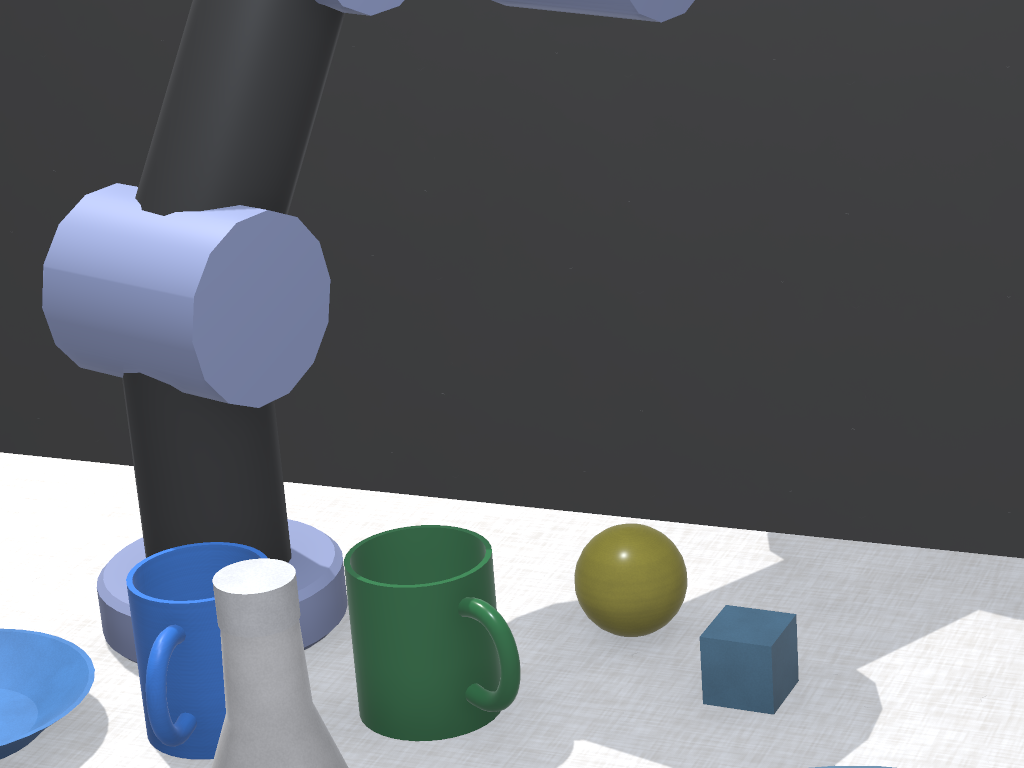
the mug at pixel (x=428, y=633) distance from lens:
1.28 metres
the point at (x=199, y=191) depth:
1.34 metres
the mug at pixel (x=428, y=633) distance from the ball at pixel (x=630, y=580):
0.13 metres
